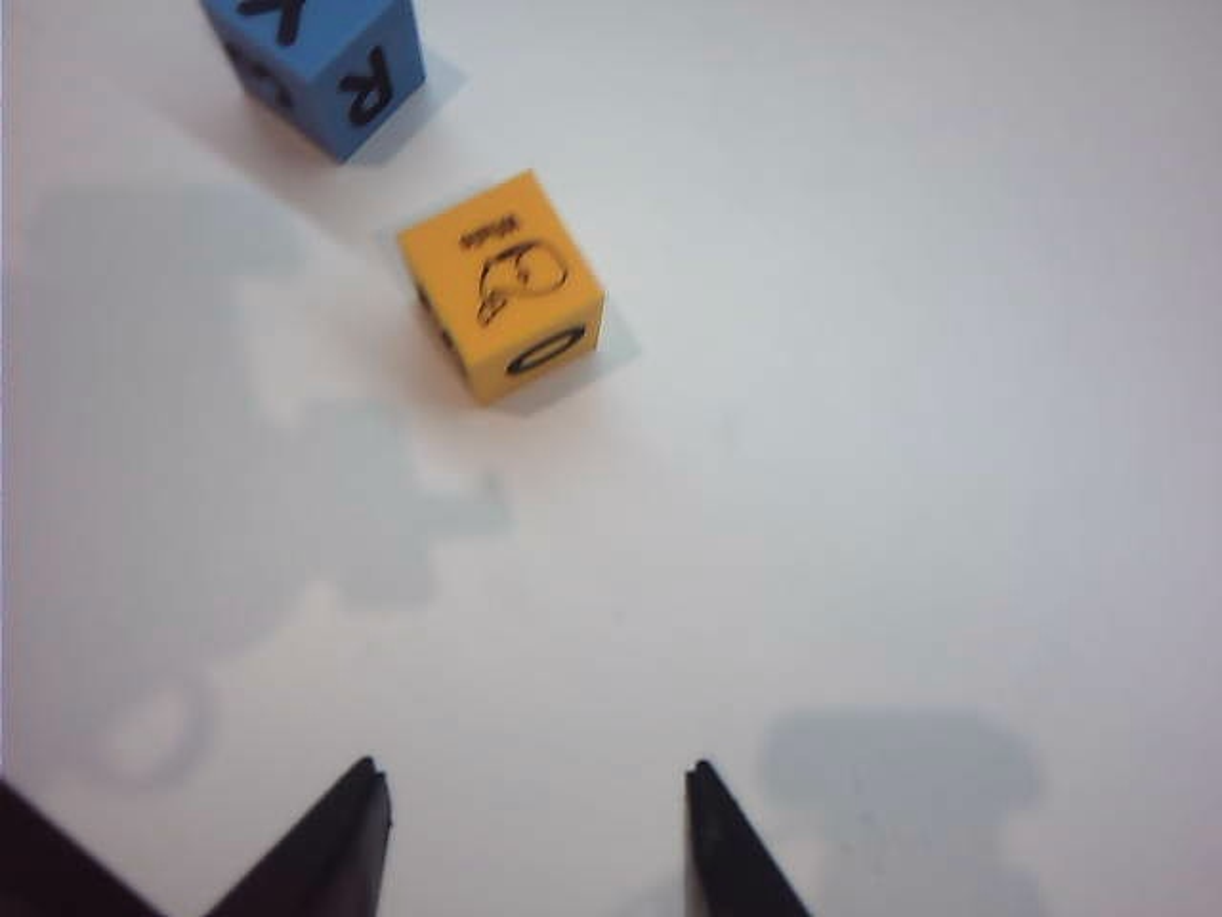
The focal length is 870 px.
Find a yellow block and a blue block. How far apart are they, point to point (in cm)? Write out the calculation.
Yellow block: at (501, 287), depth ≈ 27.5 cm
Blue block: at (327, 65), depth ≈ 28.9 cm
Gap across the image ≈ 9.6 cm
Depth gap = 28.9 − 27.5 = 1.4 cm
Straight-line distance = √(gap across the image² + depth gap²) = √(9.6² + 1.4²) = 9.7 cm
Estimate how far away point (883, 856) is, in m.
0.293
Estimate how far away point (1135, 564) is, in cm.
32.2
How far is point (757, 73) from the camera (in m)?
0.356
